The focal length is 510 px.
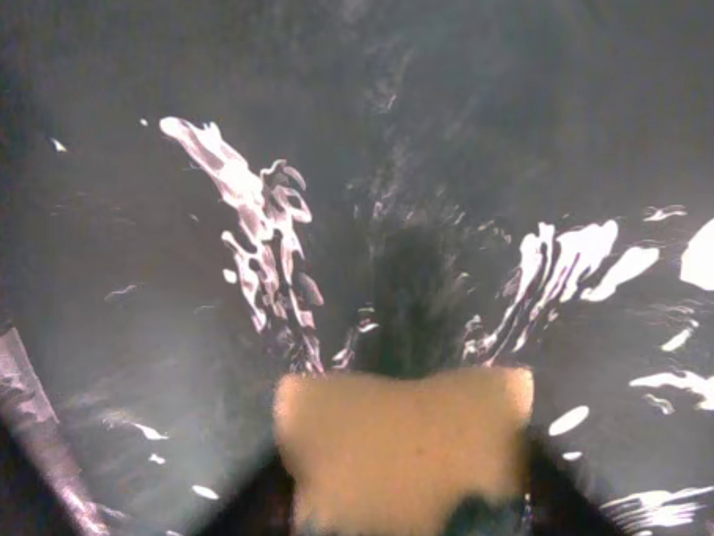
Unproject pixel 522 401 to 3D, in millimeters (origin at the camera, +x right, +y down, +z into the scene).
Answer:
(31, 25, 94)

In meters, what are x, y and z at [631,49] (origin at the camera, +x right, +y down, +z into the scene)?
(0.045, -0.036, 0.079)

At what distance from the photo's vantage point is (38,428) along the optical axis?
0.122 meters

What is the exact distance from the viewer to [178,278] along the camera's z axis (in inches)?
4.18

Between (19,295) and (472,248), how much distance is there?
9.0cm

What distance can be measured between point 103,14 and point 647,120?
0.091 m

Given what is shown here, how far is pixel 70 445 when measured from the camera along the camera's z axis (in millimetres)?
127

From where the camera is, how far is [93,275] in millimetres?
107

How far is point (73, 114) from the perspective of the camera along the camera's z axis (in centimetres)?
9.3

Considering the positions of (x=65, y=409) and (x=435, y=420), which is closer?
(x=435, y=420)

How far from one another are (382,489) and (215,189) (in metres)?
0.061

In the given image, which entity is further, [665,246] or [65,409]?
[65,409]

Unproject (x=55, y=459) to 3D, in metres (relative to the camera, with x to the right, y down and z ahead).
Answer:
(-0.070, 0.045, 0.127)

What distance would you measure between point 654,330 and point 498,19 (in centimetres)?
7.1

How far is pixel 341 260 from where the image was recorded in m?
0.100

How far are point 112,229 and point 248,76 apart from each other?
40mm

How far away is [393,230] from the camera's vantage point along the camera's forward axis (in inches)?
3.86

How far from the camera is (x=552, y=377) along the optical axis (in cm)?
10.9

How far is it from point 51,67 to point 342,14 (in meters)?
0.049

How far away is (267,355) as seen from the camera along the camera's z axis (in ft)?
0.366
